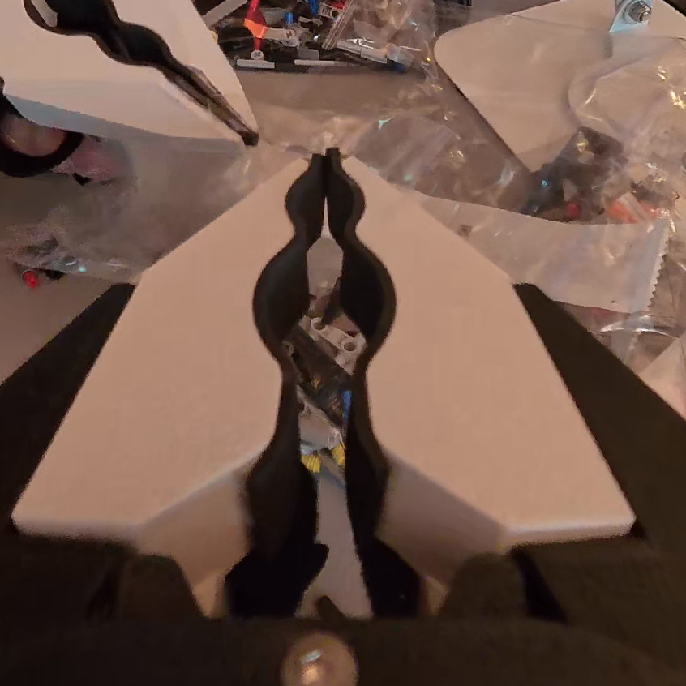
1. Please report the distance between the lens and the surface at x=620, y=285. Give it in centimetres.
24.6 centimetres
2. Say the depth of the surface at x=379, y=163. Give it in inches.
13.2 inches
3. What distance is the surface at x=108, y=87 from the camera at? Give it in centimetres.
15.5 centimetres
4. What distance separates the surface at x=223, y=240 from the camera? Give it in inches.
4.0 inches
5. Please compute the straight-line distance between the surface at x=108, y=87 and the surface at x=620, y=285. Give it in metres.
0.191 metres
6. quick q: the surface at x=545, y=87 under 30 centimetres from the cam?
no
